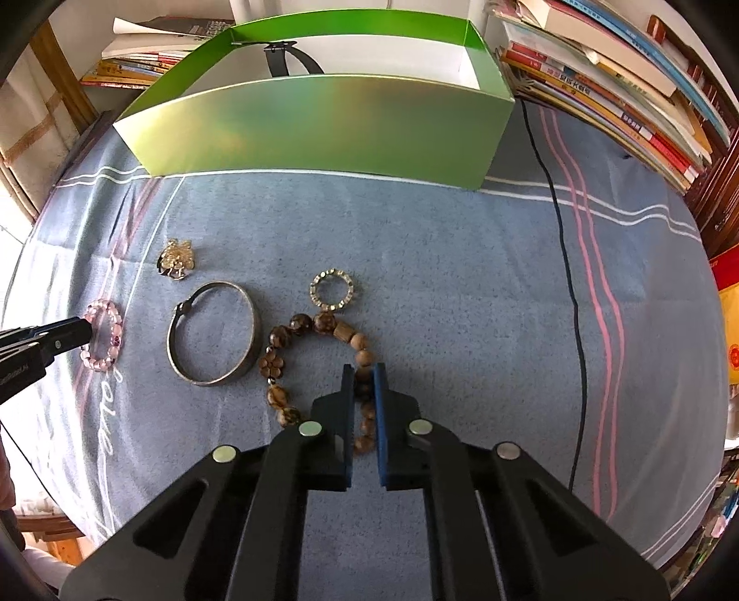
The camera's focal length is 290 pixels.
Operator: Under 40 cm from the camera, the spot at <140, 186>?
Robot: yep
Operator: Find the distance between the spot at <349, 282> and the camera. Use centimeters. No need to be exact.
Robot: around 14 cm
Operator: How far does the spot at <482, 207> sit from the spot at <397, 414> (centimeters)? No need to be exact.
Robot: around 14 cm
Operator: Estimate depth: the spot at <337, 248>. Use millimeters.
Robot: around 156 mm
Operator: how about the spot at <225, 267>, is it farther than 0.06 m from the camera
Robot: yep
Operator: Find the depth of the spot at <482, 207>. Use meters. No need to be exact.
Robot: around 0.16 m
